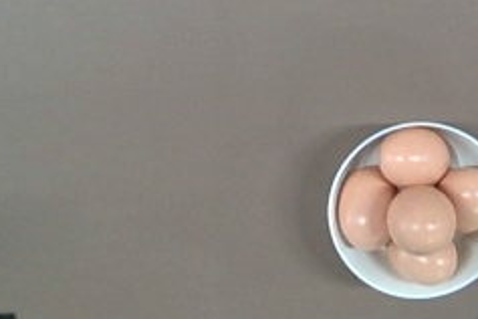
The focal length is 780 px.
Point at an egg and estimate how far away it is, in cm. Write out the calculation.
Location: (414, 154)
Opposite edges: (380, 157), (448, 157)
Span in the image = 448 - 380 = 68 px
Physical span ≈ 4.4 cm
Distance from the camera = focal length × physical span / span in the image = 780 × 4.4 / 68 = 50.5 cm
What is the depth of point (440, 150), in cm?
50.3
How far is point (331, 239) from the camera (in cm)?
55.5
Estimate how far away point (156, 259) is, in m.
0.558
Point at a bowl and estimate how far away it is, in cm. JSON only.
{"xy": [476, 251], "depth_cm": 51.6}
